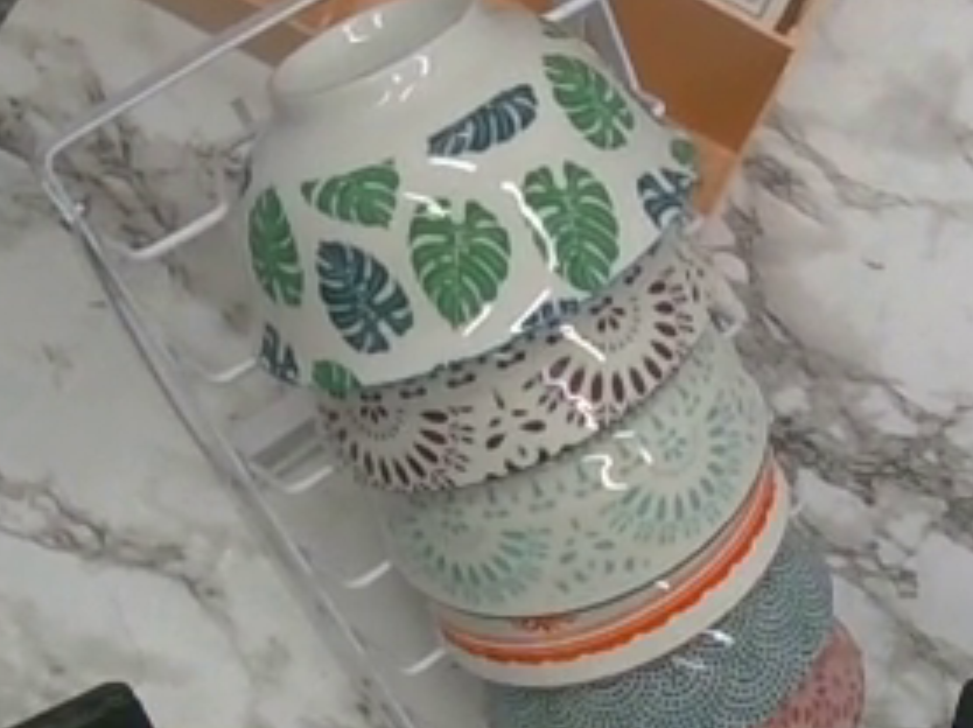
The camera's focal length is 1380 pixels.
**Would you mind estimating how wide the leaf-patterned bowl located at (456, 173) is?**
3.7 in

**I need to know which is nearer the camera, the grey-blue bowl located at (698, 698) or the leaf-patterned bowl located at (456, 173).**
the leaf-patterned bowl

